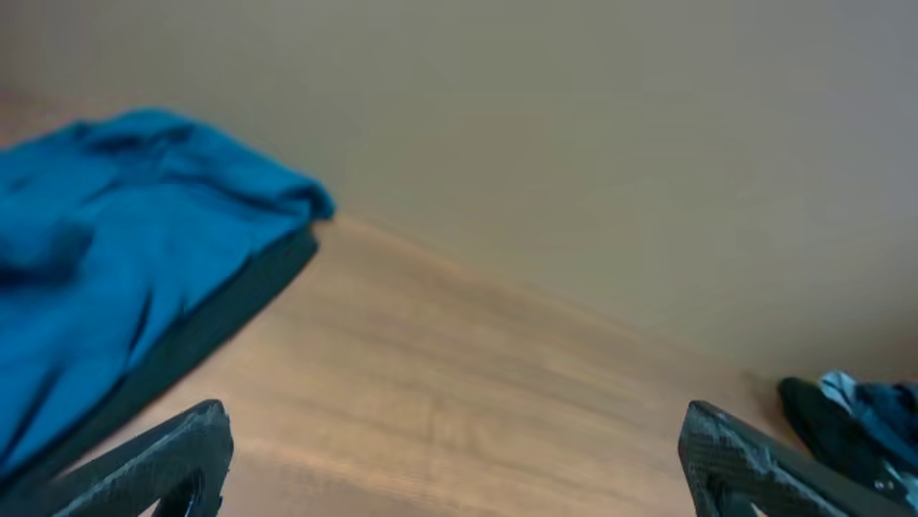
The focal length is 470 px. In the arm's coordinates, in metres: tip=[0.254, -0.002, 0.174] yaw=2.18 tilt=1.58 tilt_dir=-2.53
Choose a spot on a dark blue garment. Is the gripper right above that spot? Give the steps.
Dark blue garment: at (145, 203)
Going straight down, the gripper lands: below the image
Gap right in the image: about -0.228 m
Gap up in the image: about 0.325 m
Image right, in the arm's axes = (cos(yaw), sin(yaw)) = (cos(2.18), sin(2.18)) = (-0.572, 0.820)
Image up, in the arm's axes = (-sin(yaw), cos(yaw)) = (-0.820, -0.572)
Move = gap right * image right + gap up * image up = -0.228 * (-0.572, 0.820) + 0.325 * (-0.820, -0.572) = (-0.136, -0.373) m
Goal = tip + move = (0.254, -0.002) + (-0.136, -0.373) = (0.118, -0.375) m
Distance to move = sqrt((-0.136)^2 + (-0.373)^2) = 0.397 m
Lined up (within 0.02 m)? 0.397 >= 0.02, so no
